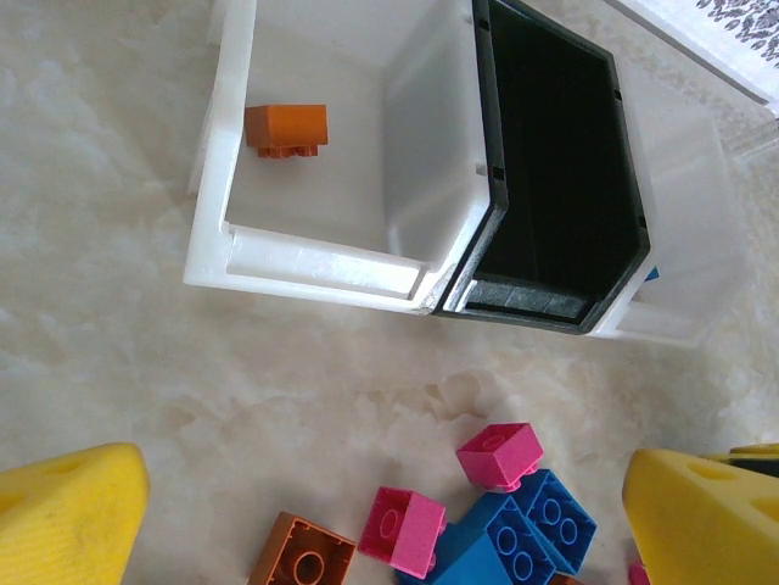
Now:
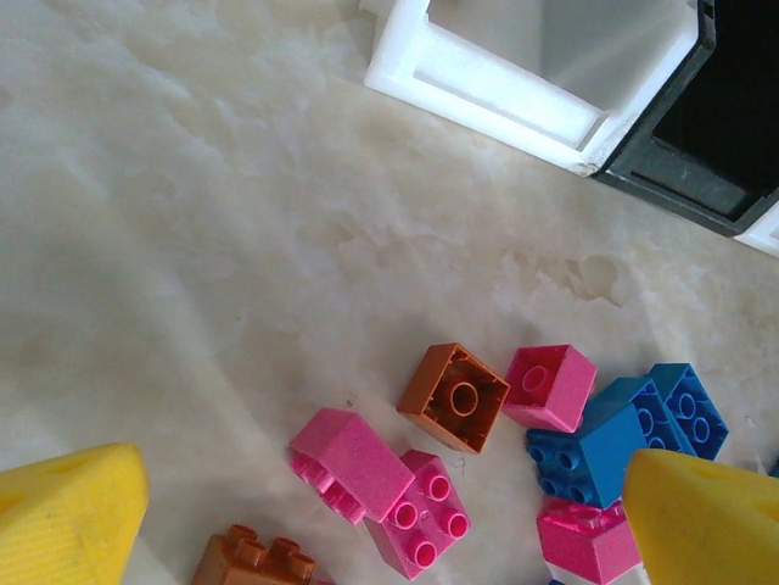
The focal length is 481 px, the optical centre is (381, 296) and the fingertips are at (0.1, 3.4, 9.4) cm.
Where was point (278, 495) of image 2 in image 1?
out of view
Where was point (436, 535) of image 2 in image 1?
out of view
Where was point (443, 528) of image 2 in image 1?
out of view
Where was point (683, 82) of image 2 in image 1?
[488, 235]
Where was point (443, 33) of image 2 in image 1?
[248, 232]
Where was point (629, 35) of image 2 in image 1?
[434, 197]
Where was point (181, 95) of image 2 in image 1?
[2, 319]
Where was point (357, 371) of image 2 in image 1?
[206, 552]
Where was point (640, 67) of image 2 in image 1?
[449, 226]
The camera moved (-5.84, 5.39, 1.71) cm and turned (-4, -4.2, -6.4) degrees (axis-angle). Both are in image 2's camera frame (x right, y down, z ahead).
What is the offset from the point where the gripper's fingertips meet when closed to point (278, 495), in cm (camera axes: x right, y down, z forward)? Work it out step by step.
Match in image 1: out of view, so can't triangulate
Depth ≈ 17.0 cm
Right of the camera = (x - centre x) × depth / focal length = (278 - 381) × 17.0 / 481 = -3.6 cm
Down from the camera = (y - centre y) × depth / focal length = (495 - 296) × 17.0 / 481 = 7.0 cm
From the fingertips = (right, down, depth) - fingertips = (-3.6, 7.0, 17.0) - (0.1, 3.4, 9.4) = (-3.7, 3.6, 7.6) cm
Would closing now pinch that exact spot? no
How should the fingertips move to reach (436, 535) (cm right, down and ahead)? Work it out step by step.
Match in image 1: out of view, so can't triangulate
Depth ≈ 17.4 cm
Right of the camera = (x - centre x) × depth / focal length = (436 - 381) × 17.4 / 481 = 2.0 cm
Down from the camera = (y - centre y) × depth / focal length = (535 - 296) × 17.4 / 481 = 8.6 cm
From the fingertips = (right, down, depth) - fingertips = (2.0, 8.6, 17.4) - (0.1, 3.4, 9.4) = (1.9, 5.2, 8.0) cm
Would closing now pinch that exact spot? no
